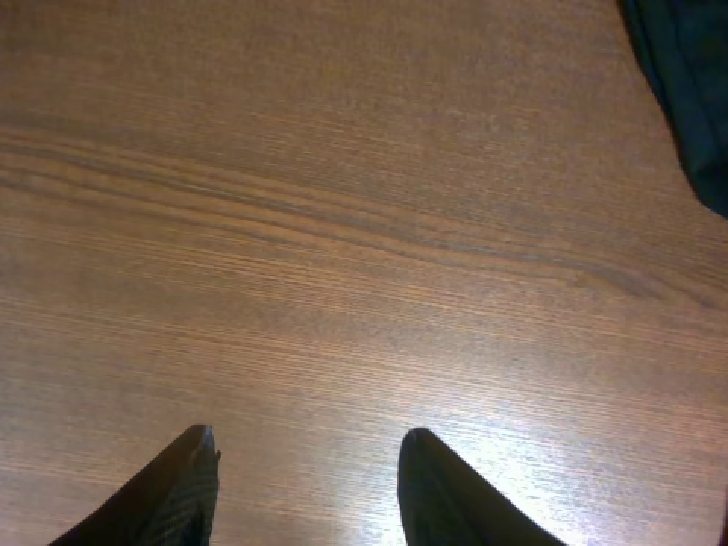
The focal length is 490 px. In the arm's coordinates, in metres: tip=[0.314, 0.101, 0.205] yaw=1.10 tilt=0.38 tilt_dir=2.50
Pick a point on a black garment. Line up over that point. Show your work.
Black garment: pixel (713, 44)
Spot straight below the gripper: (284, 308)
Offset right in the picture ~ 0.264 m
Offset up in the picture ~ 0.167 m
Picture right, in the arm's axes = (cos(yaw), sin(yaw)) = (cos(1.10), sin(1.10)) = (0.454, 0.891)
Picture up, in the arm's axes = (-sin(yaw), cos(yaw)) = (-0.891, 0.454)
Move = offset right * picture right + offset up * picture up = 0.264 * (0.454, 0.891) + 0.167 * (-0.891, 0.454) = (-0.029, 0.311) m
New position = tip + move = (0.314, 0.101) + (-0.029, 0.311) = (0.285, 0.412) m
Length of the move = sqrt((-0.029)**2 + 0.311**2) = 0.312 m
Lined up before moving (within 0.02 m)? 0.312 >= 0.02, so no
